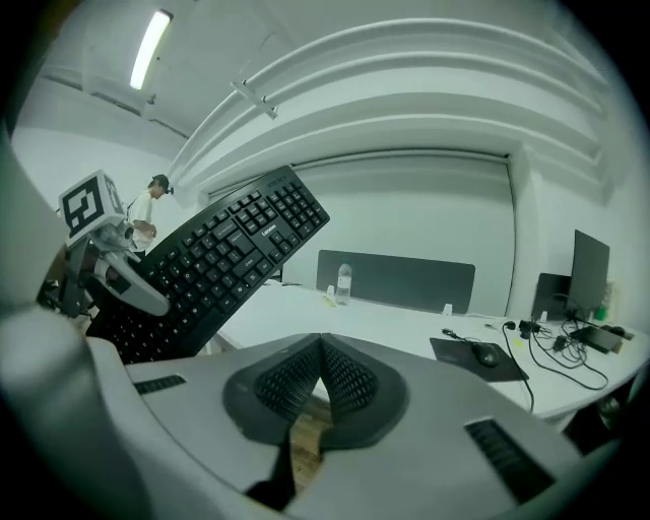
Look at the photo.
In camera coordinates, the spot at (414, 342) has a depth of 39.1 cm.
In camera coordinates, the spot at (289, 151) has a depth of 112.4 cm.
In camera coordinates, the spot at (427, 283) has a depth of 64.1 cm.
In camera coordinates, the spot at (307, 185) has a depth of 126.8 cm.
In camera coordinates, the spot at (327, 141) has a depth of 97.2 cm.
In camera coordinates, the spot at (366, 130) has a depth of 82.7 cm.
